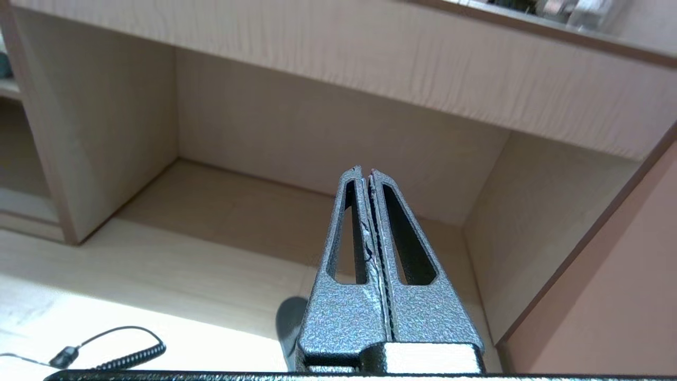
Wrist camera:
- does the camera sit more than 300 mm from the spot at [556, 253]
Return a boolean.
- true
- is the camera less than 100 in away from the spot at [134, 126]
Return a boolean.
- true
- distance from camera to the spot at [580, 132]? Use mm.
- 589 mm
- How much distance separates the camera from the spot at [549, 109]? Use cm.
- 57.6 cm
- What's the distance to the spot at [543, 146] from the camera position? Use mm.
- 918 mm
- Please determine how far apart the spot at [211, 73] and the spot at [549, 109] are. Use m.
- 1.014 m
